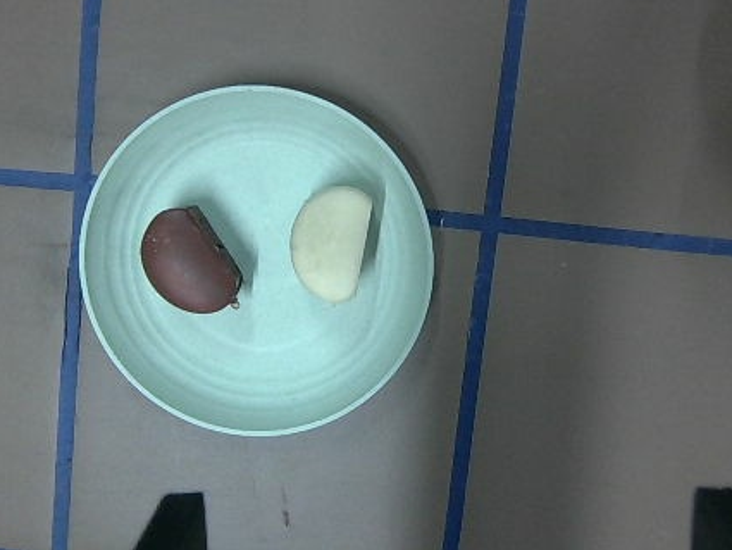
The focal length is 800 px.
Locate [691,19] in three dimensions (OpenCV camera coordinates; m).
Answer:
(0.187, -0.146, 0.444)

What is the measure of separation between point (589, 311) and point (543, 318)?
0.092ft

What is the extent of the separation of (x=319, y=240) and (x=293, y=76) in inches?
3.97

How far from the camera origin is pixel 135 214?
46.8 cm

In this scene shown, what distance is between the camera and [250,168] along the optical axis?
0.464 meters

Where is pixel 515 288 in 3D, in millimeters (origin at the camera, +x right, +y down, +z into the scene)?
(90, 8, 476)

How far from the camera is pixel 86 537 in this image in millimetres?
513

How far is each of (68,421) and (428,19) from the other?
12.80 inches

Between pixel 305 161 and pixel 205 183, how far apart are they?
0.060m

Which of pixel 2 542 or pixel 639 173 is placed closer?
pixel 639 173

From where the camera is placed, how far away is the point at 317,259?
434 millimetres

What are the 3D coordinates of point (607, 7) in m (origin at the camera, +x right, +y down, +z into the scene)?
(0.138, -0.153, 0.444)

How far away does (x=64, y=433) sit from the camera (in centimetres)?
50.1

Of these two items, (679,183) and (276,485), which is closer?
(679,183)

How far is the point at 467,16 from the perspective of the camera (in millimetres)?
448

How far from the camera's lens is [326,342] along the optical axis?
47.9cm

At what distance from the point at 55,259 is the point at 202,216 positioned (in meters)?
0.097

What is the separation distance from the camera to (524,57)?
1.479ft

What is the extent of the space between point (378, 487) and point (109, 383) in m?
0.176

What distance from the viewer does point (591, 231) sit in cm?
46.8
